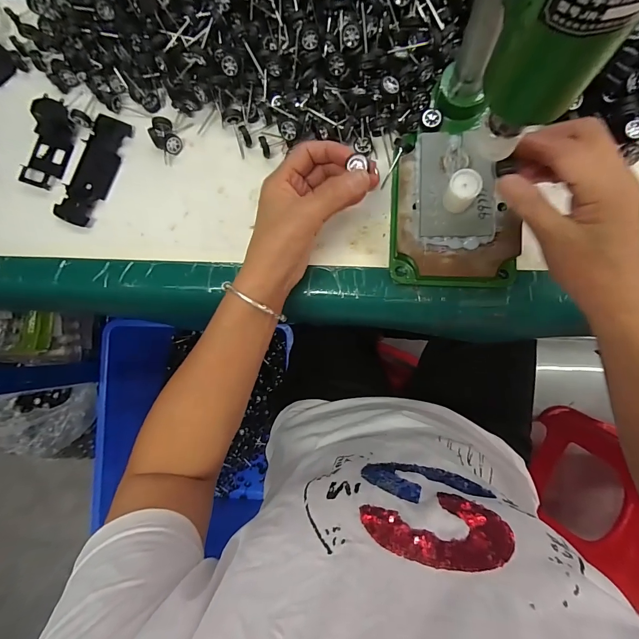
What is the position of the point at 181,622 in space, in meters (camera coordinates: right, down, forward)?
(-0.070, 0.156, 0.181)

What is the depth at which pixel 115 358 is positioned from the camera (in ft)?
2.978

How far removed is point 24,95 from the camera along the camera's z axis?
0.418 meters

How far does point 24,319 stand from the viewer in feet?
2.369

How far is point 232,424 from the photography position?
333 millimetres

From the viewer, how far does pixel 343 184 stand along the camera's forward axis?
0.270m

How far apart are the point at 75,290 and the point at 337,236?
1.007ft

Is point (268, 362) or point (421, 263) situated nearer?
point (421, 263)

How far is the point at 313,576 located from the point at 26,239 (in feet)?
1.459

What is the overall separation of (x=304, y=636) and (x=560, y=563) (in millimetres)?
155

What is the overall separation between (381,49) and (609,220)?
255 mm

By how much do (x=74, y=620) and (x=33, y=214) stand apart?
392mm

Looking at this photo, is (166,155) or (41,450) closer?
(166,155)

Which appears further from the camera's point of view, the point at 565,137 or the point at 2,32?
the point at 2,32

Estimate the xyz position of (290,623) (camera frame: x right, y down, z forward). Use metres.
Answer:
(-0.014, 0.154, 0.175)

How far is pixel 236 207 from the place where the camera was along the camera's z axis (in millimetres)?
373

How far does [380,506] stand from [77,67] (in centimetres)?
53.5

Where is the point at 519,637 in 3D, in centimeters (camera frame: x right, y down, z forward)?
(9.8, 15.5, 16.4)

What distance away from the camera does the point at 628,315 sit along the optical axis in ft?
0.744

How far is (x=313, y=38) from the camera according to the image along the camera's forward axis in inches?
13.13

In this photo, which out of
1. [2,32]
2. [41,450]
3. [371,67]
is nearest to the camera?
[371,67]

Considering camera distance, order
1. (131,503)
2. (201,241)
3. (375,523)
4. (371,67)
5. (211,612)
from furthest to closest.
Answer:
(201,241) > (371,67) > (131,503) > (375,523) > (211,612)

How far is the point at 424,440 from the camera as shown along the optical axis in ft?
1.188
